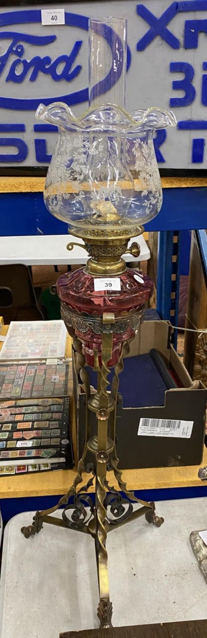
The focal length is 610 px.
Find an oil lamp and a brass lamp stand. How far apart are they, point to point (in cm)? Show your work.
Oil lamp: pixel (102, 290), depth ~ 86.5 cm
Brass lamp stand: pixel (104, 432), depth ~ 97.4 cm
Gap across the image ~ 22.0 cm
Depth gap = 97.4 - 86.5 = 10.9 cm
Straight-line distance = sqrt(gap across the image**2 + depth gap**2) = sqrt(22.0**2 + 10.9**2) = 24.6 cm
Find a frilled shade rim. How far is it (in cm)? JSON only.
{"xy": [106, 119], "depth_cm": 82.8}
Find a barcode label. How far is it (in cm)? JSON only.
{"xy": [165, 427], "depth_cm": 113.7}
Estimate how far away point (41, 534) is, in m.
1.148
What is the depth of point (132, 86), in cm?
102.9
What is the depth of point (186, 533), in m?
1.149
